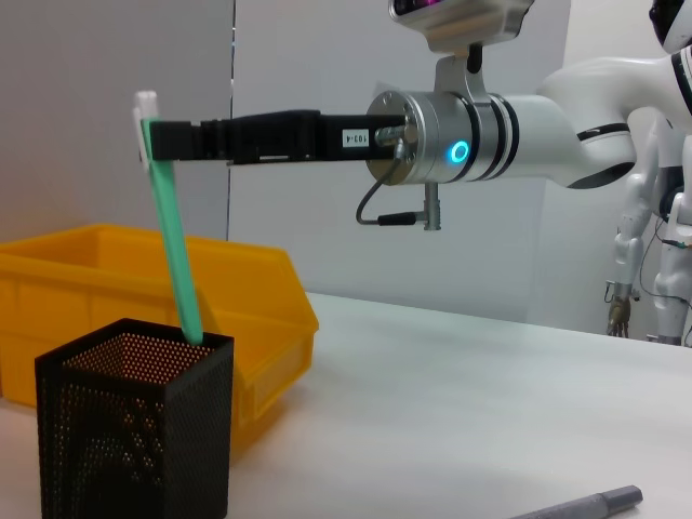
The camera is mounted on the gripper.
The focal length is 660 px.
pixel (418, 260) observed depth:
33.0 inches
lens-to-pixel (681, 324) distance:
70.0 inches
camera-to-pixel (351, 70) distance:
31.7 inches
depth to pixel (140, 290):
17.1 inches
pixel (237, 83) depth (from camera):
32.9 inches
nearer the camera, pixel (266, 317) or pixel (670, 163):
pixel (266, 317)
line length pixel (681, 324) to pixel (670, 163):
19.3 inches
